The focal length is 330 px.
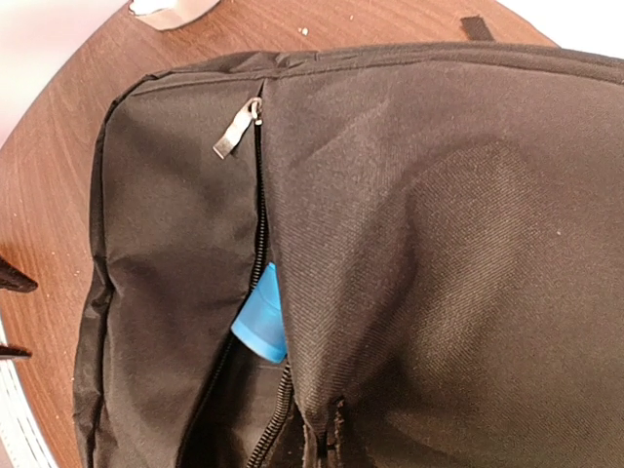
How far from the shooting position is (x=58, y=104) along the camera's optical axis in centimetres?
36.2

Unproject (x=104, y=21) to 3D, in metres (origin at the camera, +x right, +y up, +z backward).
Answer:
(-0.354, 0.351, -0.395)

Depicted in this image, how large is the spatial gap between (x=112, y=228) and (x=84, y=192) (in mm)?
193

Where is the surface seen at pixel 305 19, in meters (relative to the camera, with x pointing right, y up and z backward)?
(-0.011, 0.217, -0.289)

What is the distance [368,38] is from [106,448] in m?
0.373

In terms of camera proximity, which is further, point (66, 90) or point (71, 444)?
point (66, 90)

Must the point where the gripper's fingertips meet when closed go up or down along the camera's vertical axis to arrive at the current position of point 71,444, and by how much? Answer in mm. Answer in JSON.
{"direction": "down", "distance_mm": 172}

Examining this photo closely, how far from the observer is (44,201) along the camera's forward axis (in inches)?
12.45

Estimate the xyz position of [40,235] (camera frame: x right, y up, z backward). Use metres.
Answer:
(-0.336, -0.004, -0.304)

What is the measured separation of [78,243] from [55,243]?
4.9 centimetres

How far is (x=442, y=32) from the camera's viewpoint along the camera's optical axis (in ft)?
0.833

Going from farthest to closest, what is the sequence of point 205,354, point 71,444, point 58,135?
point 58,135 → point 71,444 → point 205,354

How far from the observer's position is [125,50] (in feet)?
1.144

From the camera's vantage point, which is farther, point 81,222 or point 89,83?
point 89,83

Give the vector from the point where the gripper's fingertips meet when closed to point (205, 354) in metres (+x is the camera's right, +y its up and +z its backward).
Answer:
(-0.055, -0.004, -0.052)

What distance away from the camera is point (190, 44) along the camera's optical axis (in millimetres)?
316

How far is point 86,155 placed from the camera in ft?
1.024

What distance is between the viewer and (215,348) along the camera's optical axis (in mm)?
145

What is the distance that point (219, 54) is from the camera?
11.78 inches

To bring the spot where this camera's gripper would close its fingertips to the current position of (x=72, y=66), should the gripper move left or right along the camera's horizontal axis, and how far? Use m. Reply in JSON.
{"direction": "left", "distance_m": 0.392}

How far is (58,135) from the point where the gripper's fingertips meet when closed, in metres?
0.471

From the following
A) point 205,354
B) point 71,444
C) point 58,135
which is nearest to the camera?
point 205,354

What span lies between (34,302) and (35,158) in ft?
0.689

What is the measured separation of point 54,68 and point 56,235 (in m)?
0.331

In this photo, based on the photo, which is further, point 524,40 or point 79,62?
point 79,62

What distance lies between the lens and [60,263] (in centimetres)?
28.5

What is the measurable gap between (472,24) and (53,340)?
1.764 ft
